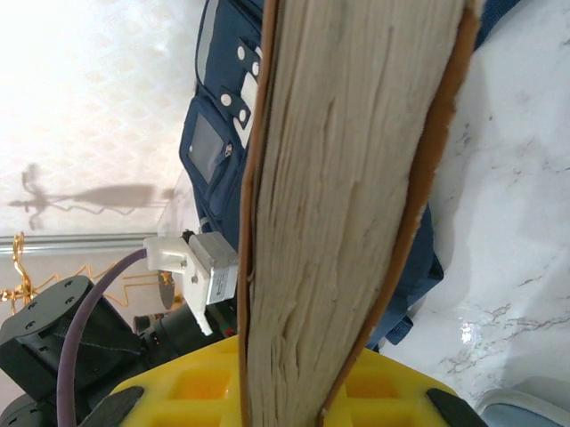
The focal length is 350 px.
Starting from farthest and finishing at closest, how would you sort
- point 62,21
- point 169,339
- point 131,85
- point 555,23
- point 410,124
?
point 131,85 > point 62,21 > point 169,339 > point 555,23 > point 410,124

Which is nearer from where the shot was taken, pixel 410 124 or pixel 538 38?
pixel 410 124

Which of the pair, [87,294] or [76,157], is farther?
[76,157]

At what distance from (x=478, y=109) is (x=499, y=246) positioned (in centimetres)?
9.3

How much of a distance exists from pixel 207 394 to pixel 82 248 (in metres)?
1.007

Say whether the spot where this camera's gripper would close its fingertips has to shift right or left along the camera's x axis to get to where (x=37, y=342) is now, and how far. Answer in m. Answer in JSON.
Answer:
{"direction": "left", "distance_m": 0.161}

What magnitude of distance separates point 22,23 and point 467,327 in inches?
22.35

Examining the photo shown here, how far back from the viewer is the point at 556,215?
0.653 feet

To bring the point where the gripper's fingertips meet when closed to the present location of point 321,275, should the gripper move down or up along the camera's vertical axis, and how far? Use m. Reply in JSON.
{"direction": "up", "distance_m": 0.027}

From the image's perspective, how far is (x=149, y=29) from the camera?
1.545 feet

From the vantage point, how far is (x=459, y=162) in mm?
248

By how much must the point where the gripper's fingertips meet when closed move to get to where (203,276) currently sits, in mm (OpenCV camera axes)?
(-57, 5, 150)

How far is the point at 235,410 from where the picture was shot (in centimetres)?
5.7

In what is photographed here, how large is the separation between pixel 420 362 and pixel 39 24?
0.557m

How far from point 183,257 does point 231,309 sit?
62 millimetres

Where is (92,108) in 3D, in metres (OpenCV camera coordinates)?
(-0.311, -0.175, 0.561)

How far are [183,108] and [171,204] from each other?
313 mm

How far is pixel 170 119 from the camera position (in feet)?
2.085

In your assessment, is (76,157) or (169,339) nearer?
(169,339)

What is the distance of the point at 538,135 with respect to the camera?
0.676ft

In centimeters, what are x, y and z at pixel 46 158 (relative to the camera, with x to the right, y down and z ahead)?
(-43.6, -10.6, 63.6)

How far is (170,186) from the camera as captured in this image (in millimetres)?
834

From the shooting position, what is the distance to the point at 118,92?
0.549 m

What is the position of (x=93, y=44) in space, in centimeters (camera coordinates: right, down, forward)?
(-25.8, -23.1, 46.7)

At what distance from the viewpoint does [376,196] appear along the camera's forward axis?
54 millimetres

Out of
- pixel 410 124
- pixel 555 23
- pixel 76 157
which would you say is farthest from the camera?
pixel 76 157

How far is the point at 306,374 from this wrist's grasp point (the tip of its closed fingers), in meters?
0.035
